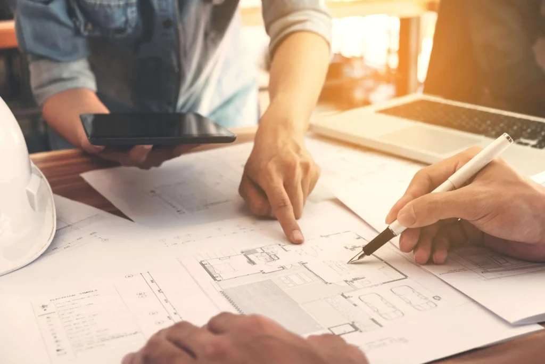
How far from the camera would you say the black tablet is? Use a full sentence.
The distance from the camera to the black tablet is 942 millimetres.
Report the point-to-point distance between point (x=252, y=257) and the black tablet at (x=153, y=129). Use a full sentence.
Measured point to point, point (x=252, y=257) and the black tablet at (x=153, y=129) are 206 millimetres apart.
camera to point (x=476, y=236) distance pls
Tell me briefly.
The depth at point (x=476, y=236) is 858 millimetres.
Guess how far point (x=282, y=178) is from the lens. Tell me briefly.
Point (x=282, y=178) has a depth from the camera of 947 millimetres.
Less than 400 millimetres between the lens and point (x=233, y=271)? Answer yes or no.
no
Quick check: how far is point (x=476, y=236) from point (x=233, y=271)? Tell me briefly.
Straight-line distance, point (x=476, y=236) to point (x=233, y=271): 260 millimetres.
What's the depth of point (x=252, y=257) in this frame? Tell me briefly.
The range from the camera to point (x=252, y=257) is 846 millimetres.
